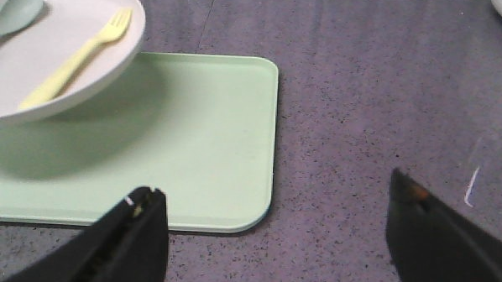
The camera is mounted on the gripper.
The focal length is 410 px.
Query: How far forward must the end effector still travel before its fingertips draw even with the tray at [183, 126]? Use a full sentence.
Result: For the fingertips to be even with the tray at [183, 126], the arm must advance 30.3 centimetres.
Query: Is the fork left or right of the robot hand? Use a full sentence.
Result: Measured against the claw, the fork lies left.
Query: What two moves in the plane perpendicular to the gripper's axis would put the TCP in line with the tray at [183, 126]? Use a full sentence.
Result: The sideways and vertical offset from the gripper's axis to the tray at [183, 126] is 9.3 centimetres left and 11.0 centimetres down.
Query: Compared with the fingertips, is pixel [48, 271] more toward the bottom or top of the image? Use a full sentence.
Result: Pixel [48, 271] is closer to the bottom edge than the fingertips.
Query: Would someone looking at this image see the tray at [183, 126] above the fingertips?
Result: Yes.
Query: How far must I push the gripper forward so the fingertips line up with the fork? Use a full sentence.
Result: In the gripper's forward direction, the gap from the tips to the fork measures 34.1 centimetres.
